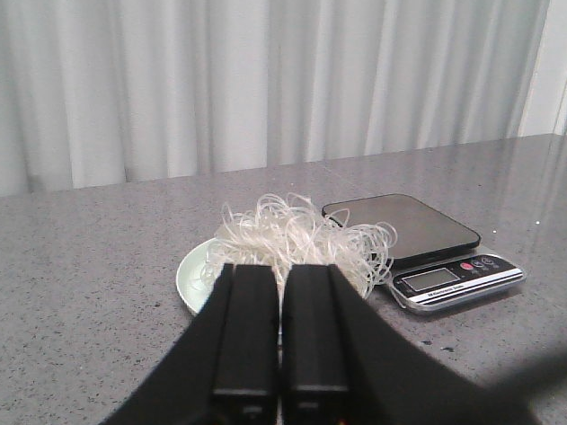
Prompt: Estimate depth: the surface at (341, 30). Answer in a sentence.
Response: From the lens, the surface at (341, 30) is about 78.2 cm away.

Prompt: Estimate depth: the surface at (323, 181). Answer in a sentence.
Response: From the lens, the surface at (323, 181) is about 74.0 cm away.

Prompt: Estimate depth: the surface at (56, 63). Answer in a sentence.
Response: From the lens, the surface at (56, 63) is about 61.4 cm away.

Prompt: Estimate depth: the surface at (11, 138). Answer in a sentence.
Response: From the lens, the surface at (11, 138) is about 63.2 cm away.

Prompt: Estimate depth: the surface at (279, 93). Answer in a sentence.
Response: From the lens, the surface at (279, 93) is about 79.2 cm away.

